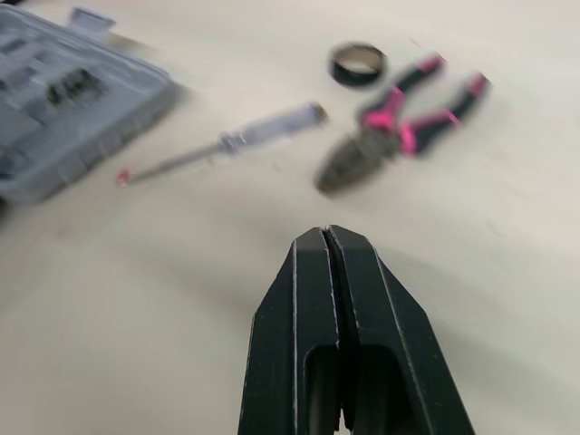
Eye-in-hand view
How long would a straight line from the pliers located at [399, 130] to the spot at pixel [66, 193] be? Answer in a sentence.
Answer:
The pliers located at [399, 130] and the spot at pixel [66, 193] sit about 201 millimeters from each other.
How long would a straight line from the spot at pixel [311, 213] to the spot at pixel [277, 183] be? Answer in a sentence.
Answer:
The spot at pixel [311, 213] and the spot at pixel [277, 183] sit about 29 millimeters from each other.
How long would a straight line from the spot at pixel [413, 326] to the spot at pixel [46, 110] be? Answer in a sentence.
Answer:
The spot at pixel [413, 326] and the spot at pixel [46, 110] sit about 273 millimeters from each other.
How long would a straight line from the spot at pixel [62, 40] to the spot at pixel [104, 79] be? Answer in a sentence.
Answer:
The spot at pixel [62, 40] and the spot at pixel [104, 79] sit about 47 millimeters from each other.
Which sits further from the lens, the spot at pixel [104, 79] or the spot at pixel [66, 193]? Answer in a sentence.
Answer:
Of the spot at pixel [66, 193] and the spot at pixel [104, 79], the camera is farther from the spot at pixel [104, 79].
